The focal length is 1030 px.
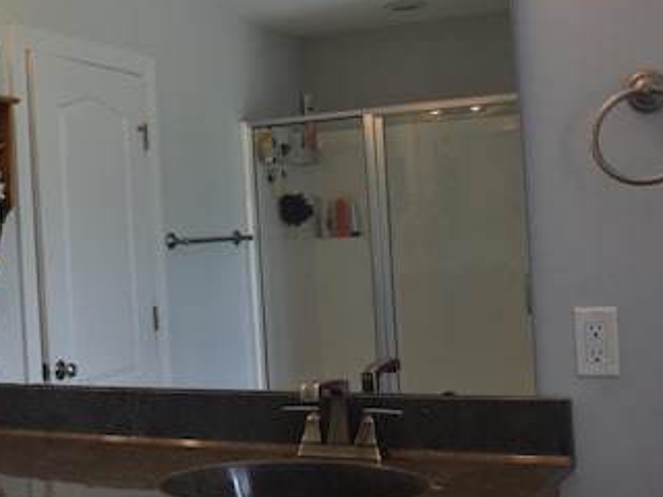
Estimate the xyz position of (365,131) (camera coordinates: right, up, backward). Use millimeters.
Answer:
(66, 232, -2059)

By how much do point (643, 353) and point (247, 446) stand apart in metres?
0.77

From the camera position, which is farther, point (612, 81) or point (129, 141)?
point (129, 141)

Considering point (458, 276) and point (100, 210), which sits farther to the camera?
point (100, 210)

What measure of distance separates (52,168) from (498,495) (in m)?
1.32

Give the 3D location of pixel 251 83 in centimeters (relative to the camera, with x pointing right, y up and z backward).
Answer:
(-17, 35, -216)

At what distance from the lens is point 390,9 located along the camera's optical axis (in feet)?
6.63

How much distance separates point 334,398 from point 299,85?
631 mm

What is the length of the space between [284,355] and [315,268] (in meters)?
0.19

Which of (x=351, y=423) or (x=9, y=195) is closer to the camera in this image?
(x=351, y=423)

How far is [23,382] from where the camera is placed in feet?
7.84

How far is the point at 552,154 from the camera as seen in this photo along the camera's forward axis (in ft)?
6.19

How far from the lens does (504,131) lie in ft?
6.31

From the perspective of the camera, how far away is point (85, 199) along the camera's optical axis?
237 cm

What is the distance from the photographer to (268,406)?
6.88 ft

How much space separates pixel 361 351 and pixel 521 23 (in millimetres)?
689

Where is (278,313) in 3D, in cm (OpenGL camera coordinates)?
(-11, -13, -213)

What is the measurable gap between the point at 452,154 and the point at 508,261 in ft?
0.74

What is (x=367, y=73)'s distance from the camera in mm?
2056

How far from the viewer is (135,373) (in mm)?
2266

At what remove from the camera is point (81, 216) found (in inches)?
93.6
